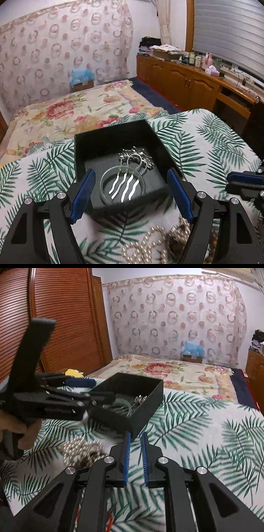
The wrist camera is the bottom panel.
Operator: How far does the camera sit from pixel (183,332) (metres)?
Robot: 1.641 metres
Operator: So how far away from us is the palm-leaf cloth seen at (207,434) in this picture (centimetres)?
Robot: 19.0 centimetres
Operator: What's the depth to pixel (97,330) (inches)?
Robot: 47.3 inches
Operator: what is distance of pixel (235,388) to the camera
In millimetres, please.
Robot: 751 millimetres
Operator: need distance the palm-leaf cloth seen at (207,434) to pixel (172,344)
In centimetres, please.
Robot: 197.4 centimetres
